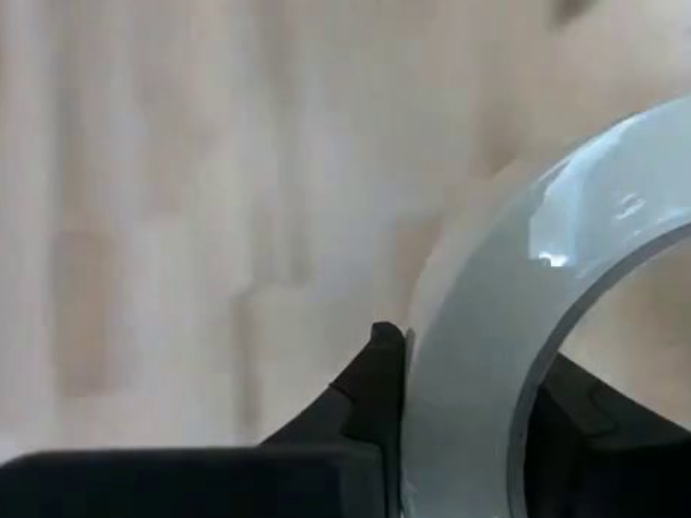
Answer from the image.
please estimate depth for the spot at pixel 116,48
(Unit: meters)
about 0.273 meters
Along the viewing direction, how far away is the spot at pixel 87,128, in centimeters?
about 26.9 centimeters
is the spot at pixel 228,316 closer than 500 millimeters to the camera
yes
